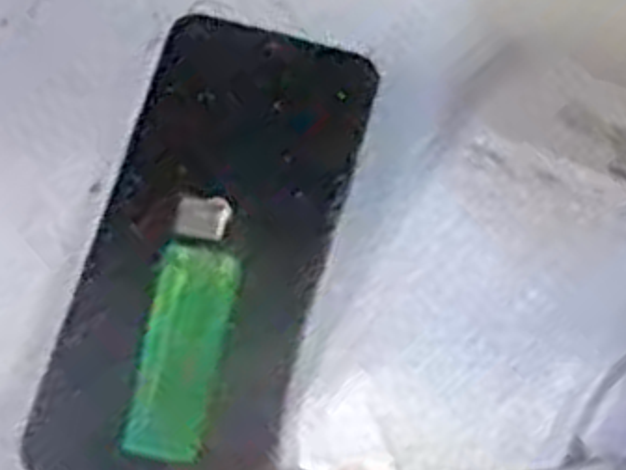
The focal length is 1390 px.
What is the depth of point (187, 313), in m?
0.434
